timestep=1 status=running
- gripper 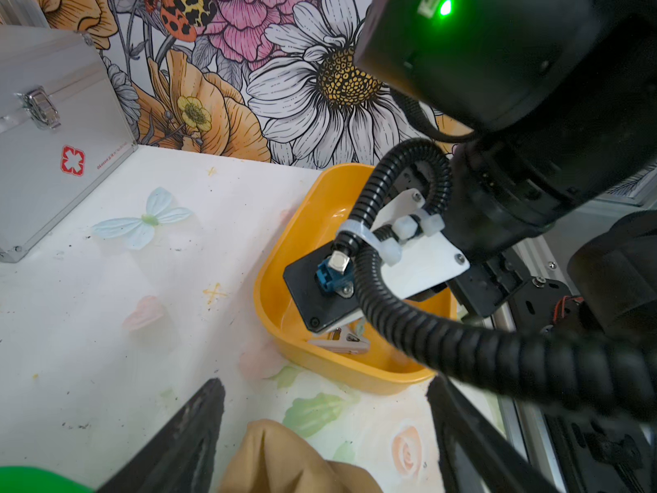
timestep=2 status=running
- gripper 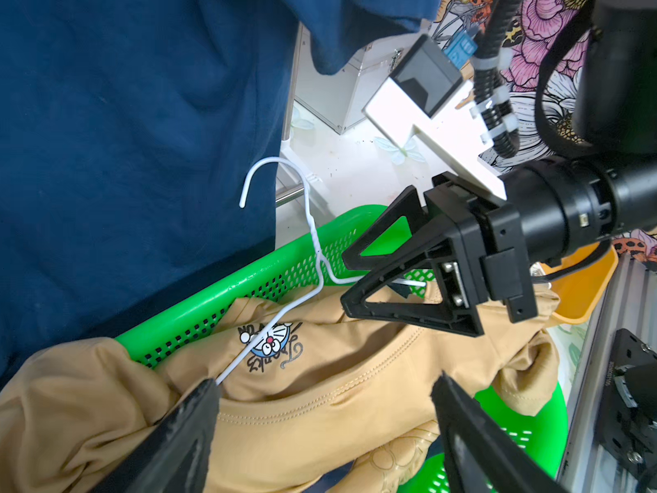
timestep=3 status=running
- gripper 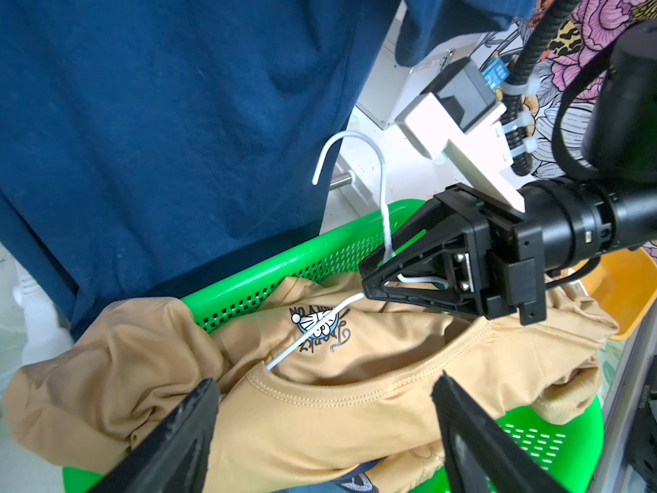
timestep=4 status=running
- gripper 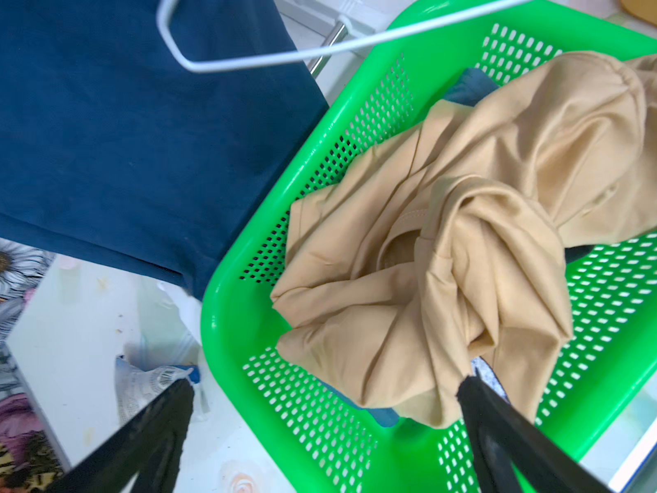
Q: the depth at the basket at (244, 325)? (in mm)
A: Approximately 266 mm.
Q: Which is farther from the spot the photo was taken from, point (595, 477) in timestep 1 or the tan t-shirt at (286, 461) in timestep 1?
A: Point (595, 477) in timestep 1.
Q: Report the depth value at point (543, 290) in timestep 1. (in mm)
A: Approximately 311 mm.
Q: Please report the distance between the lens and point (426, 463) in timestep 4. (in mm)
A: Approximately 237 mm.
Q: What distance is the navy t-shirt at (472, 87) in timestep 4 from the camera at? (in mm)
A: Approximately 253 mm.
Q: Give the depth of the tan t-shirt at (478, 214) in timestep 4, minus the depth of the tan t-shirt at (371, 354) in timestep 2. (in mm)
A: -83 mm.
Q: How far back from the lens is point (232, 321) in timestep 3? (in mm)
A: Approximately 235 mm.
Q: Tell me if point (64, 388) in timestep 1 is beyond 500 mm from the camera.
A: Nope.
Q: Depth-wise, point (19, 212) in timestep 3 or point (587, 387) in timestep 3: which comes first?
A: Point (19, 212) in timestep 3.
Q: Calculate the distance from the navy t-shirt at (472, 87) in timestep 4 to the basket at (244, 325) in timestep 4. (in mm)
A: Approximately 299 mm.
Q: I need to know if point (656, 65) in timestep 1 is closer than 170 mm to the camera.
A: Yep.
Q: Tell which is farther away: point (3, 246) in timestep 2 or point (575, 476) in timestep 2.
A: Point (575, 476) in timestep 2.
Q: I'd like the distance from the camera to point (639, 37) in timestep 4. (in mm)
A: Approximately 178 mm.
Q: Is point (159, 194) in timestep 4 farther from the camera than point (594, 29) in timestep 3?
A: Nope.
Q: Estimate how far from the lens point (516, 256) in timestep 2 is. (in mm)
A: Approximately 141 mm.
